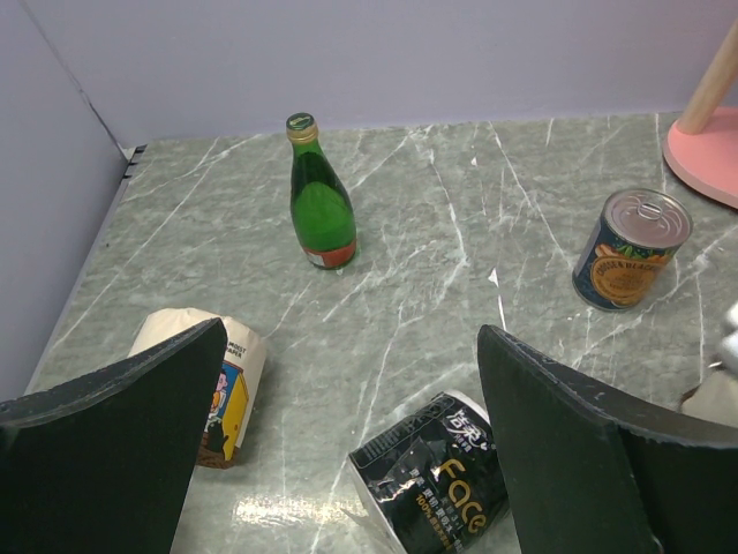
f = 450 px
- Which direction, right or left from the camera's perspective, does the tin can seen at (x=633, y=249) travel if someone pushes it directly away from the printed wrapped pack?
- right
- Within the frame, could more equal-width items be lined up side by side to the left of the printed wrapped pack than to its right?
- no
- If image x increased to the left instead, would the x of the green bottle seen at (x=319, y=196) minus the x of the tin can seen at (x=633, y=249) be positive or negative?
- positive
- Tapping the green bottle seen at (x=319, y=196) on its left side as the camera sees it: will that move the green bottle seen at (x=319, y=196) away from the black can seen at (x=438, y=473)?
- no
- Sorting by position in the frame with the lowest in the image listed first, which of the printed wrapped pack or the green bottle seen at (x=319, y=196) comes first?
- the printed wrapped pack
